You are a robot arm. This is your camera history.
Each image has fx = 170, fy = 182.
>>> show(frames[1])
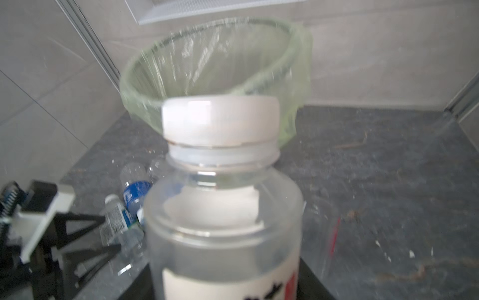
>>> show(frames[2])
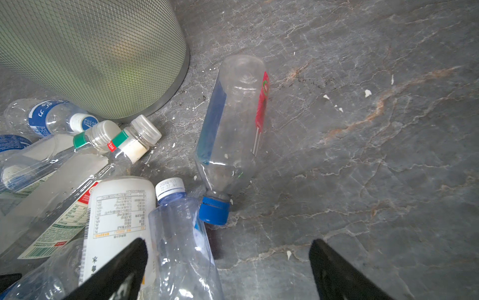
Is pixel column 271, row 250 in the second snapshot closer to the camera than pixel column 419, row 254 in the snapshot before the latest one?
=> yep
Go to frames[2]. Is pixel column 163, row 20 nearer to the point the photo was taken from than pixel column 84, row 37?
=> nope
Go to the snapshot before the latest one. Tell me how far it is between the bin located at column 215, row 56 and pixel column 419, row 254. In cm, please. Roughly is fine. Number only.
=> 52
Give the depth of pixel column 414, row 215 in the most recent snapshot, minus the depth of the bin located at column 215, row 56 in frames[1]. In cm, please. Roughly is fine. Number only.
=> -21
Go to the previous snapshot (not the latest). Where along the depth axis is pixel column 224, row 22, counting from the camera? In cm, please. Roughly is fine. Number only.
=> 34
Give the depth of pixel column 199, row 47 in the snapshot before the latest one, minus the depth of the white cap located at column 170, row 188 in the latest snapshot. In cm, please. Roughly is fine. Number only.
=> 17
